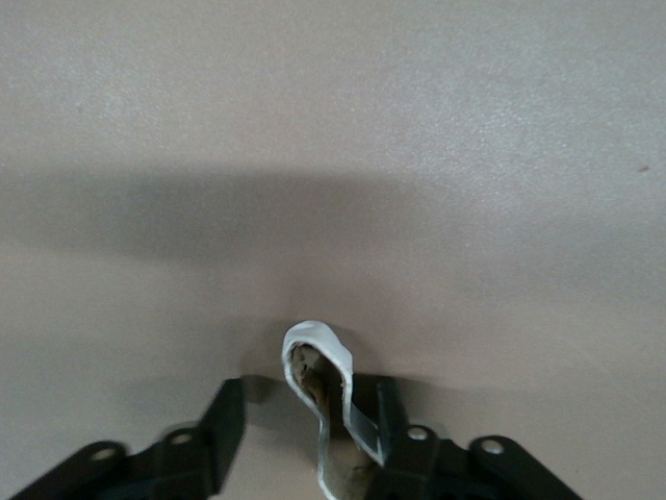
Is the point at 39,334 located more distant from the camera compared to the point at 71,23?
yes

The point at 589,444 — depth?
about 150 millimetres

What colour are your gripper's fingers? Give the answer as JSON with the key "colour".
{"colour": "black"}

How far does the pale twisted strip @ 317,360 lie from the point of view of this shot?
about 144 millimetres

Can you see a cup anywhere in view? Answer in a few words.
No, there's no cup.

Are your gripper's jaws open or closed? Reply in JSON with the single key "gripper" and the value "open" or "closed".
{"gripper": "open"}

